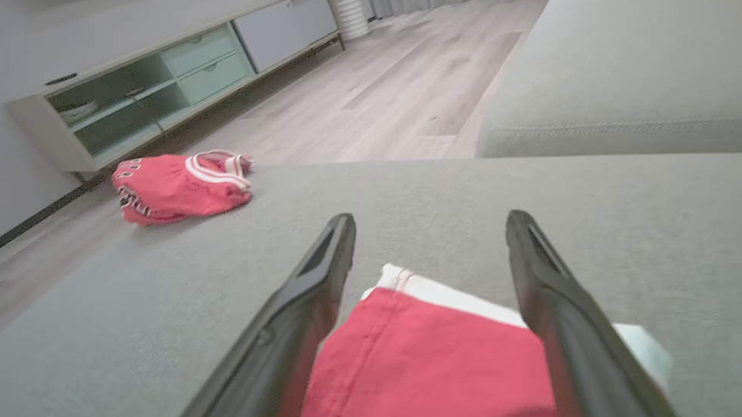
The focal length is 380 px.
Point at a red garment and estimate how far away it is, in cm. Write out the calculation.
Location: (175, 187)
Endpoints: (120, 195), (244, 178)
Apparent size = √((244 - 120)² + (195 - 178)²) = 125 px
Real size ≈ 15.5 cm
Depth = focal length · real size / apparent size = 380 · 15.5 / 125 = 47.1 cm
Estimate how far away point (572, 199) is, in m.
0.30
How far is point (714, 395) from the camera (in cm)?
16.5
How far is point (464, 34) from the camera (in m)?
2.48
